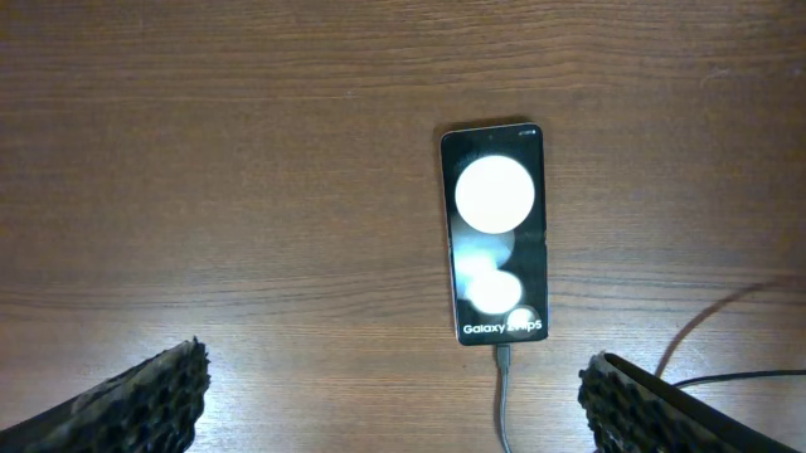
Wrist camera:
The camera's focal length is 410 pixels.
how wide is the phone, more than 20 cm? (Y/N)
N
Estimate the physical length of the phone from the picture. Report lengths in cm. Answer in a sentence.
I'd say 16.3 cm.
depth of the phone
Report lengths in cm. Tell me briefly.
29.3 cm.
